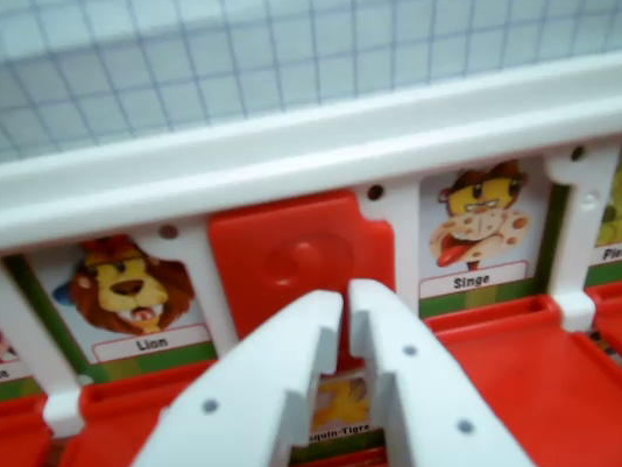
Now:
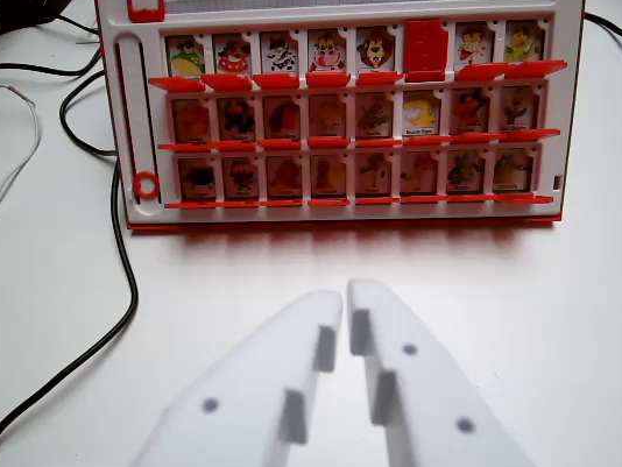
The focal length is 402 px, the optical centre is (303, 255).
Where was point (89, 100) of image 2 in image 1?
out of view
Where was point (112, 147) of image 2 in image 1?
out of view
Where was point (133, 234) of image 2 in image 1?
out of view
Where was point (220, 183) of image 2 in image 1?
out of view
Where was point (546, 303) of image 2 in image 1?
out of view
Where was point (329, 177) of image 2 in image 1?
out of view
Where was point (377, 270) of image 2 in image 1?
out of view
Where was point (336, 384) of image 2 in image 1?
out of view
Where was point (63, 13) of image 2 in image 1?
out of view
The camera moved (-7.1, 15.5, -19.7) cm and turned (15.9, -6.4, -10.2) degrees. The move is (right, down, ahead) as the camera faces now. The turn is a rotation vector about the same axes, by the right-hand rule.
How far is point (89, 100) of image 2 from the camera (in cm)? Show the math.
Match in image 1: out of view, so can't triangulate
Estimated depth ≈ 39.2 cm
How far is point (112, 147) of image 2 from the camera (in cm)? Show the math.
Match in image 1: out of view, so can't triangulate
Estimated depth ≈ 35.4 cm
